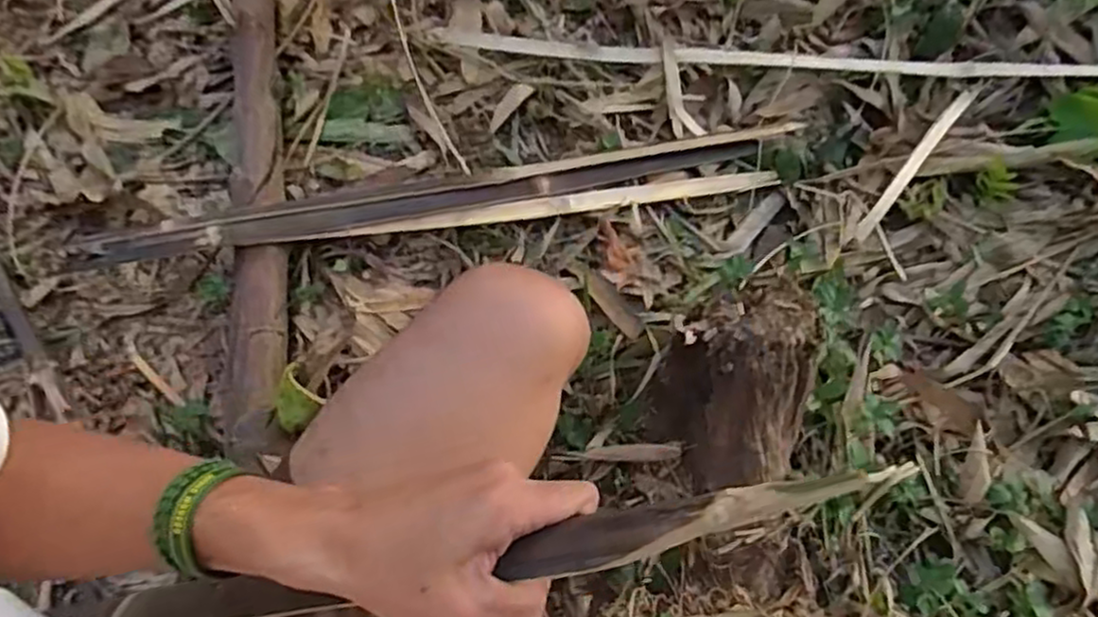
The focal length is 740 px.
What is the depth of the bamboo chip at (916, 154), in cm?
108.4
